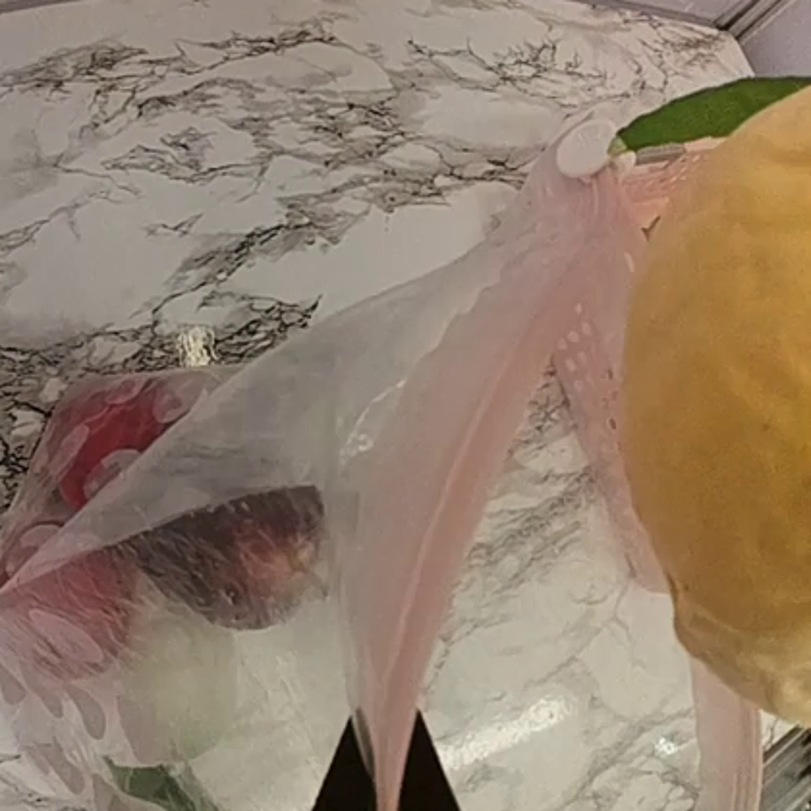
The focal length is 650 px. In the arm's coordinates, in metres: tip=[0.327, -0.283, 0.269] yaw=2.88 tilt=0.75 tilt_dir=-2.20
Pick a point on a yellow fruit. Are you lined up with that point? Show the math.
Yellow fruit: at (804, 437)
Going straight down, the gripper lands at: (238, 611)
Error right in the picture ≈ 0.014 m
Error up in the picture ≈ 0.035 m
Picture right, in the arm's axes = (cos(yaw), sin(yaw)) = (cos(2.88), sin(2.88)) = (-0.966, 0.259)
Picture up, in the arm's axes = (-sin(yaw), cos(yaw)) = (-0.259, -0.966)
Move = error right × picture right + error up × picture up = 0.014 × (-0.966, 0.259) + 0.035 × (-0.259, -0.966) = (-0.023, -0.030) m
Goal = tip + move = (0.327, -0.283) + (-0.023, -0.030) = (0.304, -0.313) m
Length of the move = √((-0.023)² + (-0.030)²) = 0.038 m
Lined up (within 0.02 m)? 0.038 ≥ 0.02, so no
